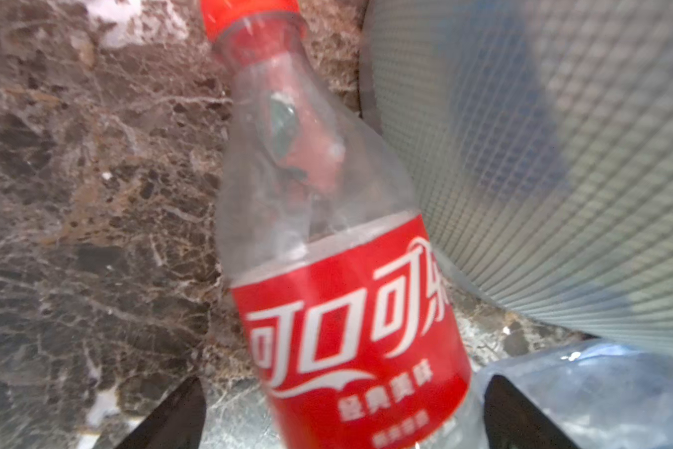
**Question:** For alignment with the bin near (x=621, y=122), how should the TCP move sideways and vertically in the tool frame?
**Answer:** Approximately 2.4in to the right and 2.8in up.

**Question:** With 0.8in more along my pointing direction, would I still be short of the bin near (x=621, y=122)? (Y/N)
**Answer:** N

